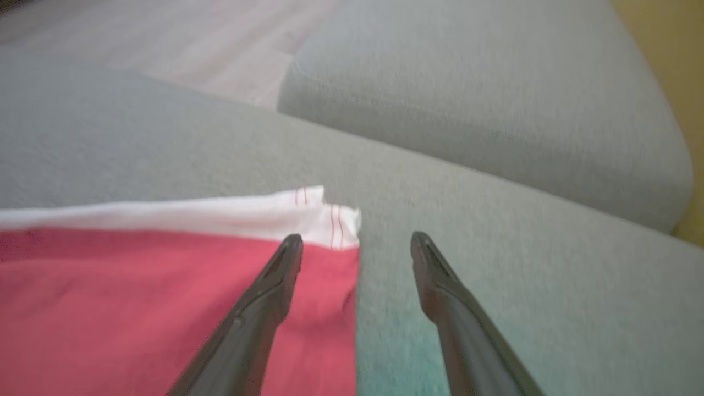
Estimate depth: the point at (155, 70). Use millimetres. About 917 millimetres from the camera.
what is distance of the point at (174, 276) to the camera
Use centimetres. I'd estimate 12.9 centimetres.
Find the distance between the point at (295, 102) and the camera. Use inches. 14.2 inches.
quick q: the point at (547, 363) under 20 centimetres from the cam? yes
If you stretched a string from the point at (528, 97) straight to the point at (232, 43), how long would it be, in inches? Just about 44.6 inches.
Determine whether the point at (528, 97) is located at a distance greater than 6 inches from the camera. yes
